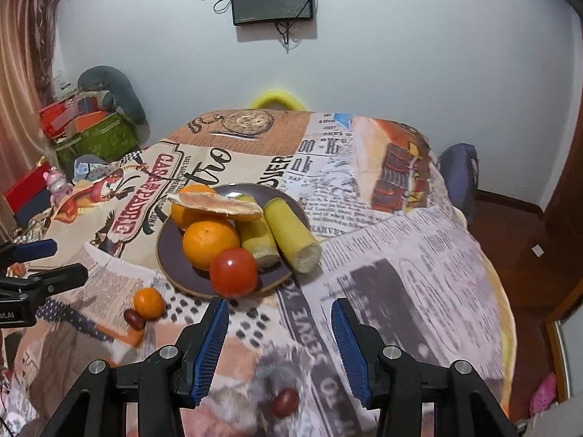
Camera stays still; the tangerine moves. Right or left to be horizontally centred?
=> right
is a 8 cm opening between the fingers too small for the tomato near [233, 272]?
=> no
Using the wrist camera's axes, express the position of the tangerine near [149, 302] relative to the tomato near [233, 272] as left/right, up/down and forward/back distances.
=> 9.4 cm left, 3.6 cm down, 0.8 cm forward
